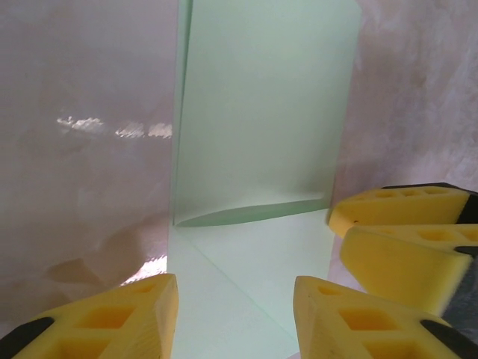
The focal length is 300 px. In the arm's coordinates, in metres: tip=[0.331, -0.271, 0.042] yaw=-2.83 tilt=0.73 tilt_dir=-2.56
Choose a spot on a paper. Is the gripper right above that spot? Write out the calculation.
Paper: at (269, 66)
Spot straight below the gripper: (191, 256)
Gap right in the picture ~ 0.038 m
Gap up in the picture ~ 0.071 m
Picture right, in the arm's axes = (cos(yaw), sin(yaw)) = (cos(-2.83), sin(-2.83)) = (-0.952, -0.307)
Picture up, in the arm's axes = (-sin(yaw), cos(yaw)) = (0.307, -0.952)
Move = gap right * picture right + gap up * picture up = 0.038 * (-0.952, -0.307) + 0.071 * (0.307, -0.952) = (-0.014, -0.079) m
New position = tip + move = (0.331, -0.271) + (-0.014, -0.079) = (0.317, -0.350) m
Length of the move = sqrt((-0.014)**2 + (-0.079)**2) = 0.080 m
Lined up (within 0.02 m)? 0.080 >= 0.02, so no
